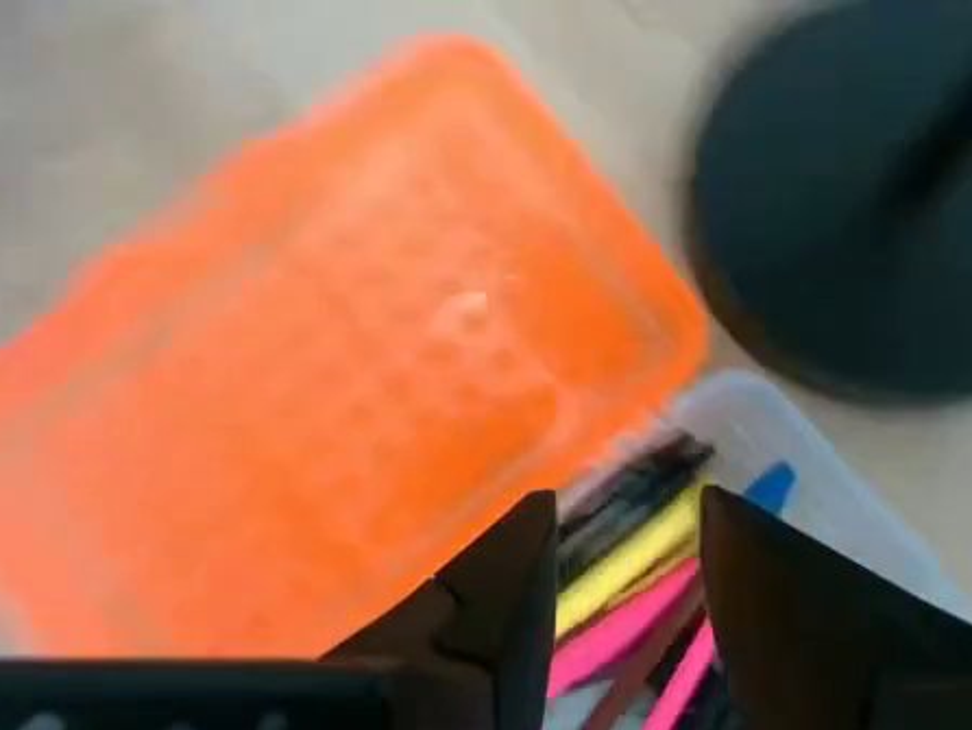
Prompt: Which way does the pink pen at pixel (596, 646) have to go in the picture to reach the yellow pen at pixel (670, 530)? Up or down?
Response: Up

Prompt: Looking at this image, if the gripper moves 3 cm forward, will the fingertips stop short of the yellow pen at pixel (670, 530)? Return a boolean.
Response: True

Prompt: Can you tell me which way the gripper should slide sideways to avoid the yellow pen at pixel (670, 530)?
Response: Left

